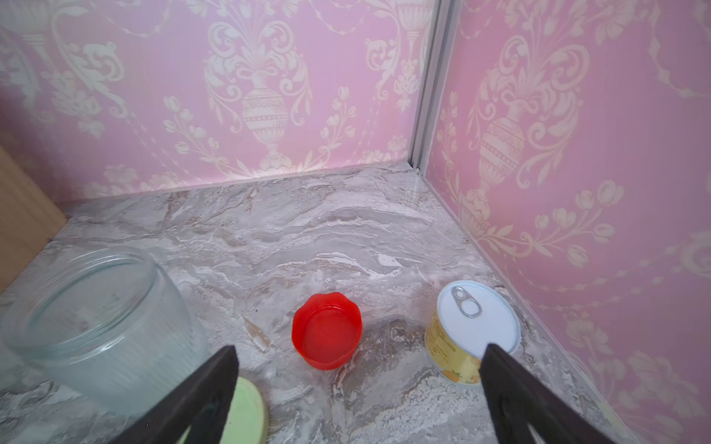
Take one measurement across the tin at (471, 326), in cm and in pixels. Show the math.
Physical span ≈ 9.2 cm
Opposite edges: (433, 361), (503, 298)
Span in pixels = √((503 − 433)² + (361 − 298)²) = 94 px
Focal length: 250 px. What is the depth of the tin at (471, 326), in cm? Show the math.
Depth = focal length × physical span / span in pixels = 250 × 9.2 / 94 = 24.5 cm
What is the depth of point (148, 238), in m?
0.386
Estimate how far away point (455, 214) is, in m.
0.509
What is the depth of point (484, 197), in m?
0.427
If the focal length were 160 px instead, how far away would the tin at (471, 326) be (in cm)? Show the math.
Depth = focal length × physical span / span in pixels = 160 × 9.2 / 94 = 15.7 cm
